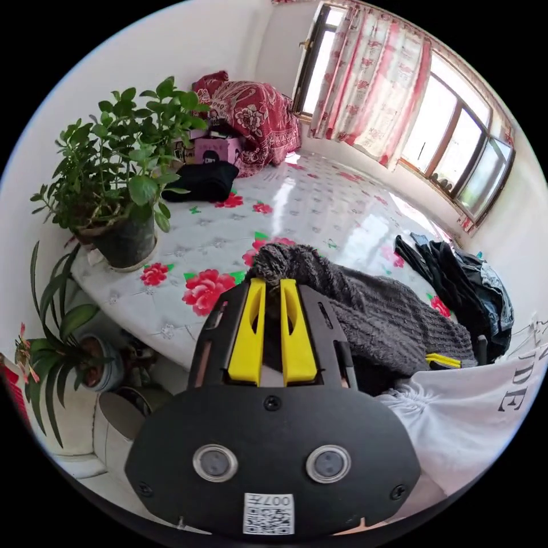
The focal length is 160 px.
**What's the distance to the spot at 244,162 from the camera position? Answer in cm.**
70.9

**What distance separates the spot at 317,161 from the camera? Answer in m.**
1.196

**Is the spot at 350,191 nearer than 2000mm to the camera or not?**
Yes.

